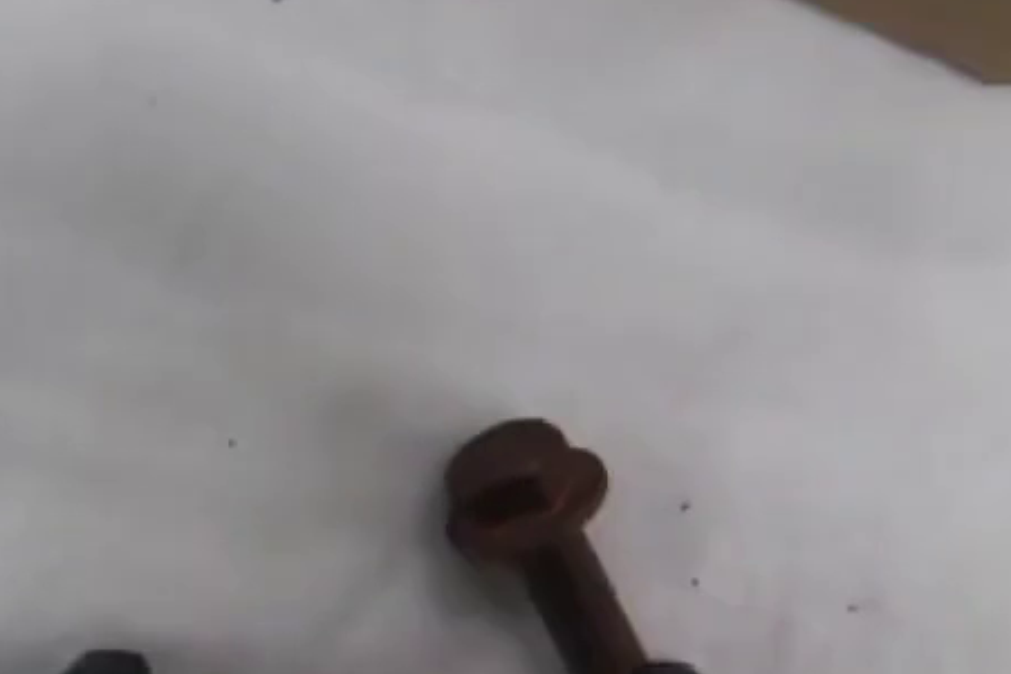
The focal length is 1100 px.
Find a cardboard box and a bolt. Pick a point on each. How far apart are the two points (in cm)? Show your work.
Cardboard box: at (1003, 16), depth ~ 14.6 cm
Bolt: at (523, 489), depth ~ 13.7 cm
Difference in the image plane ~ 8.9 cm
Depth difference = 14.6 - 13.7 = 0.9 cm
Total distance = sqrt(difference in the image plane**2 + depth difference**2) = sqrt(8.9**2 + 0.9**2) = 8.9 cm
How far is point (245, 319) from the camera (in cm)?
13.0
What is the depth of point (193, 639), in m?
0.131
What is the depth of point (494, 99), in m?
0.142
